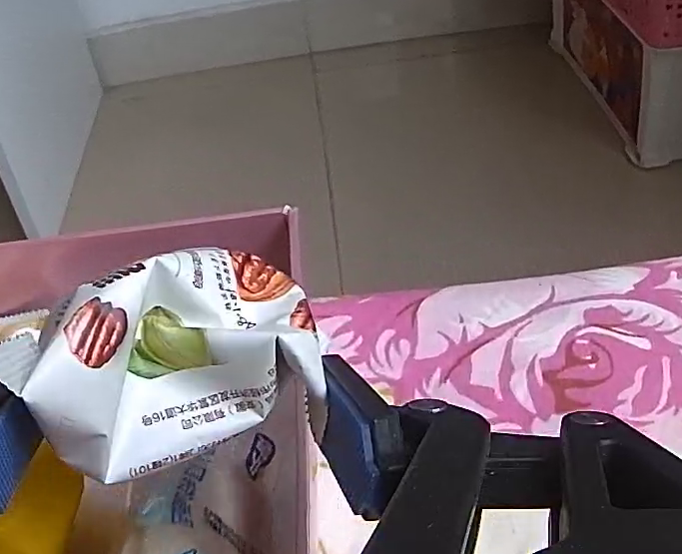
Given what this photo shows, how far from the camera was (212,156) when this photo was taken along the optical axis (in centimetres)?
92.1

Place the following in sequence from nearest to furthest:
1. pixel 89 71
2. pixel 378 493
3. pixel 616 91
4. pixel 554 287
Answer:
pixel 378 493, pixel 554 287, pixel 616 91, pixel 89 71

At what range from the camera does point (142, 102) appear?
103.6cm

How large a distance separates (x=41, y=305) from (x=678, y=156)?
0.761 metres

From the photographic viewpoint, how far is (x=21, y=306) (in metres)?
0.270

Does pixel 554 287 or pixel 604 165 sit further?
pixel 604 165

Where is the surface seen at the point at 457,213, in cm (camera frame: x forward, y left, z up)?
(80.3, -12.8, 6.7)

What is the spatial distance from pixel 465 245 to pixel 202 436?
67.1 cm

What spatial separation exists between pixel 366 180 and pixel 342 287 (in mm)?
172

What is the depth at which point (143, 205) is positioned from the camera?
867 millimetres

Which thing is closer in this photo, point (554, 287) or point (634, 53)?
point (554, 287)

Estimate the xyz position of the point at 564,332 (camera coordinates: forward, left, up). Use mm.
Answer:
(256, -80, -21)

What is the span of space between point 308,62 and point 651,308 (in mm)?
880

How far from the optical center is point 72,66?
933 millimetres

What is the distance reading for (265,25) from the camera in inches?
41.10

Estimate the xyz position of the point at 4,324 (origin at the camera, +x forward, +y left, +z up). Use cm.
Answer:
(26.4, 12.7, -2.0)

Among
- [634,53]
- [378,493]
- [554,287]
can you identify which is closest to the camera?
[378,493]

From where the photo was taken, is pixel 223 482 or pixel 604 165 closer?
pixel 223 482

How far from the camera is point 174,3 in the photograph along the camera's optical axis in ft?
3.329

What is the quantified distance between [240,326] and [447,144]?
80.3 centimetres

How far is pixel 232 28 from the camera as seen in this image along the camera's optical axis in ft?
3.414

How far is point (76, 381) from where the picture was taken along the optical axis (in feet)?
0.353
